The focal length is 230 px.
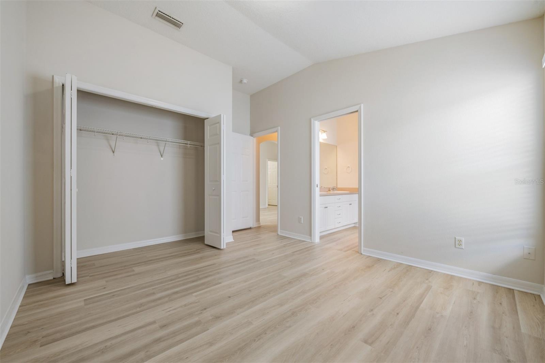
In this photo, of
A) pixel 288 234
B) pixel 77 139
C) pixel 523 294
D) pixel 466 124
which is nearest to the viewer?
pixel 523 294

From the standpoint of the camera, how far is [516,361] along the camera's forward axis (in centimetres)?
137

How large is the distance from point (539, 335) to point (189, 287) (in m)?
2.71

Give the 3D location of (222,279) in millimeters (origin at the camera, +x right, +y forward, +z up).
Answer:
(-525, 2467, -1033)

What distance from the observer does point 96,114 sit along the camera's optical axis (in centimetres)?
337

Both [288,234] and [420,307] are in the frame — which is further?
[288,234]

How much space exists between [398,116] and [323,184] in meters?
3.21

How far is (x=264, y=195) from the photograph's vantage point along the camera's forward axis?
10055 millimetres

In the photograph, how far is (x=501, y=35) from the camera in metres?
2.38

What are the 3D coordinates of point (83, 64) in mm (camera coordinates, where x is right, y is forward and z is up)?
(-2174, 2705, 1353)

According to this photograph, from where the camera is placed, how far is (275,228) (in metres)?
5.20

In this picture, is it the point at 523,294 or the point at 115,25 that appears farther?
the point at 115,25

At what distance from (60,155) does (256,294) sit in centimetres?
254

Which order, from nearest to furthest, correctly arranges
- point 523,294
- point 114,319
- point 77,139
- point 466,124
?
point 114,319 → point 523,294 → point 466,124 → point 77,139

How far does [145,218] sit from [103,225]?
57cm

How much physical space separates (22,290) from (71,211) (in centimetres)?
77

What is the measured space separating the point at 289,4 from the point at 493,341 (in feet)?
11.2

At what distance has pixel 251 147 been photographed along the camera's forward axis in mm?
5242

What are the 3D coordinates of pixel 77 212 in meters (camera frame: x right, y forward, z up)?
(-2.62, 3.16, -0.42)

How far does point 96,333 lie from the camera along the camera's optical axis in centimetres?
159

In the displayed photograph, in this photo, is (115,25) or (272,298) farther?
(115,25)

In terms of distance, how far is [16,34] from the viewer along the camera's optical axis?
204 cm

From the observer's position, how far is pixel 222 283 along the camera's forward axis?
238 cm
